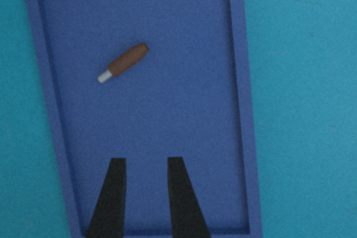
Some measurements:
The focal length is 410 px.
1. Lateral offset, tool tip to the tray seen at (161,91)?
Right 1 cm.
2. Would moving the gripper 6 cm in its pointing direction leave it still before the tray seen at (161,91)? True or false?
True.
